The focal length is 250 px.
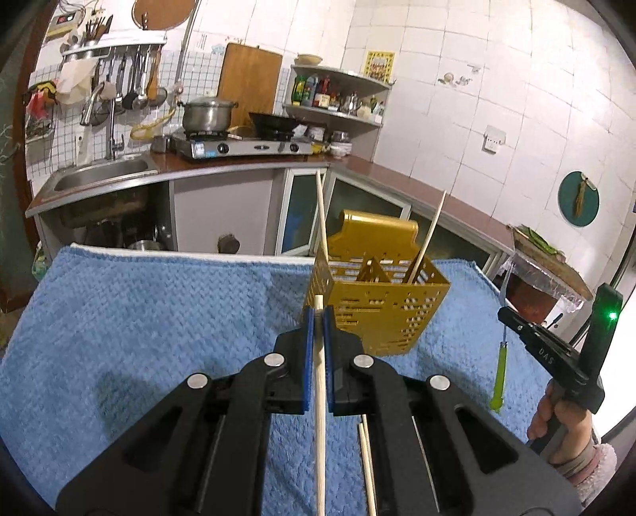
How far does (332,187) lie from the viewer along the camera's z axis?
142.0 cm

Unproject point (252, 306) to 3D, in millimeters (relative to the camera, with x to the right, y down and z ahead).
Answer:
(-93, 77, 336)

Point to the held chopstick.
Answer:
[320,416]

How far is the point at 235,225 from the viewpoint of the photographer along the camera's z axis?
1.194 meters

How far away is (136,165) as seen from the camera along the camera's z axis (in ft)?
2.557

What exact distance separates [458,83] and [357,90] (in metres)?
0.765

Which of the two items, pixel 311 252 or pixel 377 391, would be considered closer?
pixel 377 391

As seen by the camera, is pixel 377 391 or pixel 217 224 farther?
pixel 217 224

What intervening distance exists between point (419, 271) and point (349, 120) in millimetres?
1803

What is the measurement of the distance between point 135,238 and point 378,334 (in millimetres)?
1315

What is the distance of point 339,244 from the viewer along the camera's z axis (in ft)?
0.934

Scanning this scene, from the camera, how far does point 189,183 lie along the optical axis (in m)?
0.879

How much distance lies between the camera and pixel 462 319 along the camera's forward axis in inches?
16.02

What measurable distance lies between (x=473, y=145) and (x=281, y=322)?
63.33 inches

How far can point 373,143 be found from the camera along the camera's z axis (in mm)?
1744

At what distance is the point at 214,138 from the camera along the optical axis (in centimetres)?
96.2

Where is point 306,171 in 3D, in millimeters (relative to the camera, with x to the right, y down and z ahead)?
(-60, -444, 1286)
